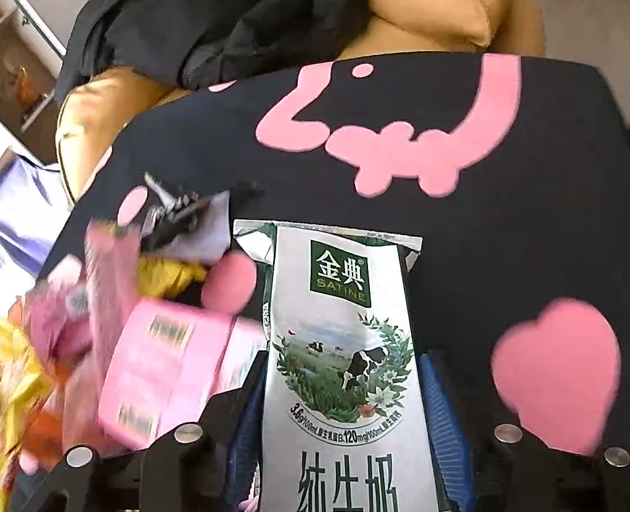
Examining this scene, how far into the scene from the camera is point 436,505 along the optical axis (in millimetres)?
78

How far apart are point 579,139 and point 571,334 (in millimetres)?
137

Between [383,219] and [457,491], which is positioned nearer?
[457,491]

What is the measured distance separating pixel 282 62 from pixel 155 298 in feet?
0.989

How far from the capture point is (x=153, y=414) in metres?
0.153

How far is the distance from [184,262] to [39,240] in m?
1.661

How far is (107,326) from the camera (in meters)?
0.186

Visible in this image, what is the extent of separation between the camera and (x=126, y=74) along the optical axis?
527 mm

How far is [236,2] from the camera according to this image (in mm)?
432

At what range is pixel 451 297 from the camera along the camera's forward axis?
18.2 centimetres

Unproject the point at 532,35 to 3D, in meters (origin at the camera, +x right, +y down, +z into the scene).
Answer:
(0.216, -0.230, 0.296)

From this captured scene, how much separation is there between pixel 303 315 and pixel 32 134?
189.4 centimetres

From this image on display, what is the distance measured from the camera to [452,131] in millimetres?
239

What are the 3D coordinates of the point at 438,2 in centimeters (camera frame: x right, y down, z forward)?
(10.8, -23.5, 28.0)

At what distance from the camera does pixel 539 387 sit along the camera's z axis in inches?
5.62

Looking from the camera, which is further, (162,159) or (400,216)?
(162,159)

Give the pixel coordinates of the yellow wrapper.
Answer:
(1, 382)
